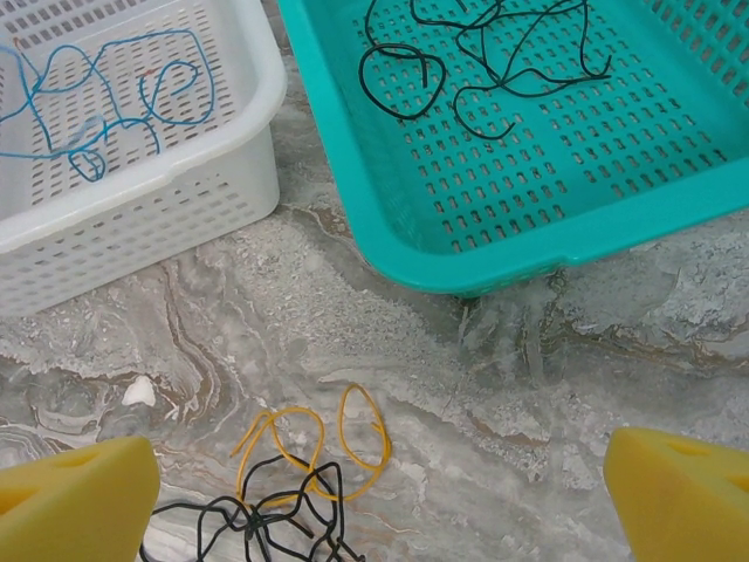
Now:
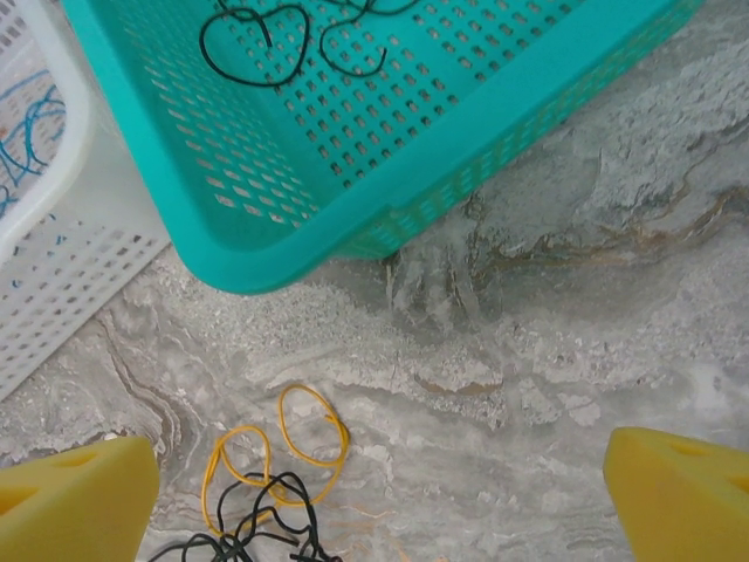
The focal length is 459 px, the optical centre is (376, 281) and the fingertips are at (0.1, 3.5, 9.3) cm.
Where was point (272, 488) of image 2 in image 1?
[313, 476]
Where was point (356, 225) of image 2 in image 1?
[527, 265]
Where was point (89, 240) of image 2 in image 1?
[210, 192]
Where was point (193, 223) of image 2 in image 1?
[375, 211]
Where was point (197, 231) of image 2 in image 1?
[375, 217]
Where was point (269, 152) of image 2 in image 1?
[390, 173]
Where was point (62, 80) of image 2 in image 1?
[263, 55]
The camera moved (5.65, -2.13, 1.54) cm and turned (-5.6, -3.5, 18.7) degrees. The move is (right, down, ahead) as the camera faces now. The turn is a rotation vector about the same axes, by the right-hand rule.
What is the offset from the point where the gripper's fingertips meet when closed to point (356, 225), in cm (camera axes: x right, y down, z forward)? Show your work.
Match in image 1: (527, 265)
Lens distortion: small
Corrected for the turn = (527, 265) rotated by (5.6, 3.5, -18.7) degrees = (539, 166)
Disparity in x = 539 - 356 = 183 px
Pixels from centre = 539 - 376 = 163 px
Depth = (focal length × move right - pixels from centre × move ahead) / disparity = (459 × 5.65 - 163 × 1.54) / 183 = (2593.35 - 251.02) / 183 = 2342.33 / 183 = 12.8 cm
Right of the camera = (x - centre x) × depth / focal length = (356 - 376) × 12.8 / 459 = -0.6 cm
Down from the camera = (y - centre y) × depth / focal length = (225 - 281) × 12.8 / 459 = -1.6 cm
Offset = (right, down, depth) - fingertips = (-0.6, -1.6, 12.8) - (0.1, 3.5, 9.3) = (-0.7, -5.1, 3.5) cm
Is that point where the fingertips would close? no
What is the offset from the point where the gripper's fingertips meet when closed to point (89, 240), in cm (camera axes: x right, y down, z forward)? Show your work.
Match in image 1: (210, 192)
Lens distortion: small
Corrected for the turn = (210, 192) rotated by (5.6, 3.5, -18.7) degrees = (211, 202)
Disparity in x = 211 - 89 = 122 px
Pixels from centre = 211 - 376 = -165 px
Depth = (focal length × move right - pixels from centre × move ahead) / disparity = (459 × 5.65 - (-165) × 1.54) / 122 = (2593.35 - (-254.1)) / 122 = 2847.45 / 122 = 23.3 cm
Right of the camera = (x - centre x) × depth / focal length = (89 - 376) × 23.3 / 459 = -14.6 cm
Down from the camera = (y - centre y) × depth / focal length = (240 - 281) × 23.3 / 459 = -2.1 cm
Offset = (right, down, depth) - fingertips = (-14.6, -2.1, 23.3) - (0.1, 3.5, 9.3) = (-14.7, -5.6, 14.0) cm
Is that point where the fingertips would close? no
